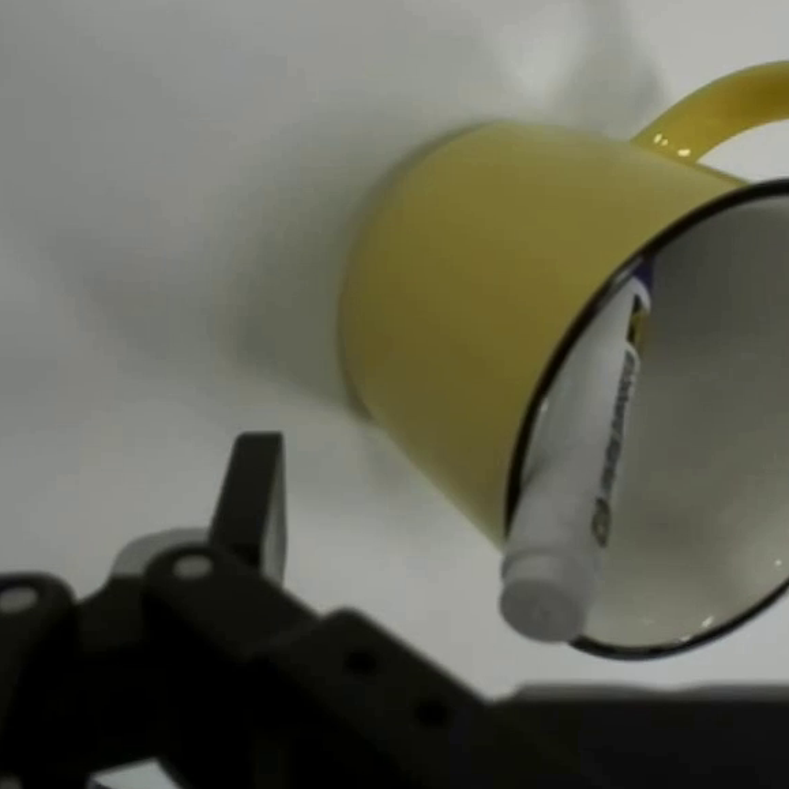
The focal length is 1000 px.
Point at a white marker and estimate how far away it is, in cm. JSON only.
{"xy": [579, 444], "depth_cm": 16.3}
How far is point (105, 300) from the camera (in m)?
0.212
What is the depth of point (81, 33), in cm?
18.9
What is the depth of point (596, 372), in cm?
17.9
